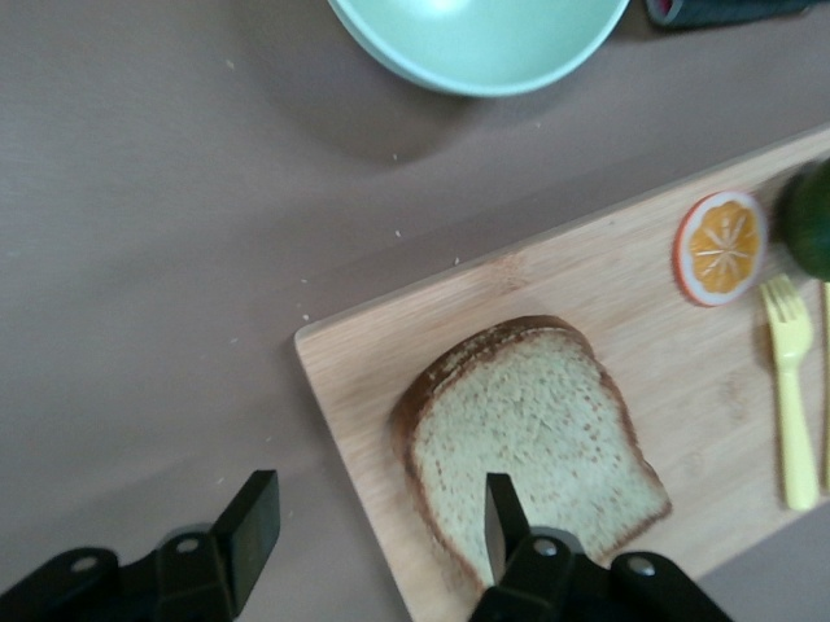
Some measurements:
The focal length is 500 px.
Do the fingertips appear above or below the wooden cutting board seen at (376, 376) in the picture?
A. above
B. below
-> B.
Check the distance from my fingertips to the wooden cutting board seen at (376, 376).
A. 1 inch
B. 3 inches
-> B.
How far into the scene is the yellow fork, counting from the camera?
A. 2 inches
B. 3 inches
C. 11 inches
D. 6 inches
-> C.
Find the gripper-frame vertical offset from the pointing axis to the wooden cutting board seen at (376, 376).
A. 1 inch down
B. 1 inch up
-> B.
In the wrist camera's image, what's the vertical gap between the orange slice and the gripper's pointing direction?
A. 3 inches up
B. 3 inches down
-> A.
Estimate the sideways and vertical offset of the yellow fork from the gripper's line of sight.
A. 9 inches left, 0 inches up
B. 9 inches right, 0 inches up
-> B.
